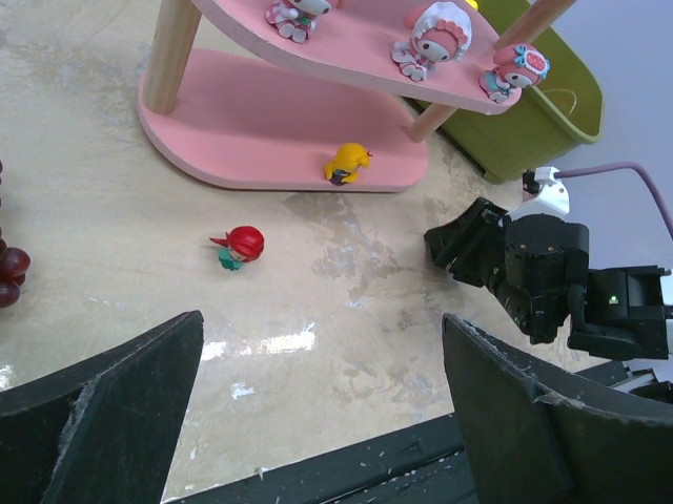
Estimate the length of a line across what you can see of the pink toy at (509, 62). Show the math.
Physical size ≈ 4.2 cm
Edge pixels: (502, 49), (522, 88)
Size in the image = √((522 - 502)² + (88 - 49)²) = 44 px
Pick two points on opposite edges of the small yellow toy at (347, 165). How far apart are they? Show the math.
Physical size ≈ 3.0 cm
Edge pixels: (337, 156), (357, 173)
Size in the image = √((357 - 337)² + (173 - 156)²) = 26 px
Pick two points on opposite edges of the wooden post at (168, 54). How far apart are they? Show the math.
Physical size ≈ 2.9 cm
Edge pixels: (151, 51), (186, 59)
Size in the image = √((186 - 151)² + (59 - 51)²) = 36 px
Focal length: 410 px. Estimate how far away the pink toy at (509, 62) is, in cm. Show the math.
Distance = focal length · physical size / size in the image = 410 · 4.2 / 44 = 39.1 cm
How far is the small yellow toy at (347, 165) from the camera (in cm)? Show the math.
Distance = focal length · physical size / size in the image = 410 · 3.0 / 26 = 47.3 cm
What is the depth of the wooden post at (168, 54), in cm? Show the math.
Distance = focal length · physical size / size in the image = 410 · 2.9 / 36 = 33.0 cm
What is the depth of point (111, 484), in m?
0.087
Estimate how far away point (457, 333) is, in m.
0.129
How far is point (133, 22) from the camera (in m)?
0.464
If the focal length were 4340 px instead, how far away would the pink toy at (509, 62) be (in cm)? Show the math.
Distance = focal length · physical size / size in the image = 4340 · 4.2 / 44 = 414.3 cm
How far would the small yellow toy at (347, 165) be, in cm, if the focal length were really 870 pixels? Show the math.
Distance = focal length · physical size / size in the image = 870 · 3.0 / 26 = 100.4 cm
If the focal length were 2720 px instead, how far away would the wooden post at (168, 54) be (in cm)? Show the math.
Distance = focal length · physical size / size in the image = 2720 · 2.9 / 36 = 219.1 cm
